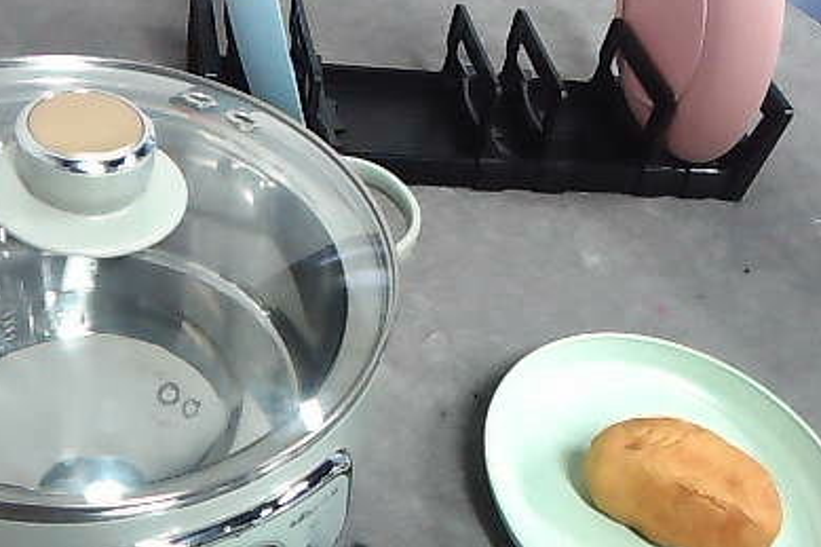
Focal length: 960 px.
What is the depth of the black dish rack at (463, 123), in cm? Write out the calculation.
True size ≈ 10.3 cm
Opposite edges: (531, 189), (542, 43)
Apparent size = √((542 − 531)² + (189 − 43)²) = 146 px
Depth = focal length × true size / apparent size = 960 × 10.3 / 146 = 67.7 cm
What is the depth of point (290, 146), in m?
0.433
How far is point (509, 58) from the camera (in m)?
0.704
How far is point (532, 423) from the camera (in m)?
0.529
